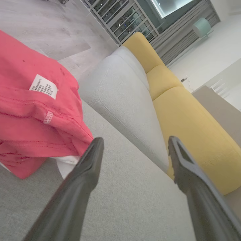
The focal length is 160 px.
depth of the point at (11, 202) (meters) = 0.19
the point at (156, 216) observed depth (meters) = 0.36
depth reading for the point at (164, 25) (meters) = 3.59
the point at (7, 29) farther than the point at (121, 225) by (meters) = 0.79
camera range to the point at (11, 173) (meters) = 0.20
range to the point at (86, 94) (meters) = 0.70
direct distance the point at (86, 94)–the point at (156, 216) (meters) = 0.52
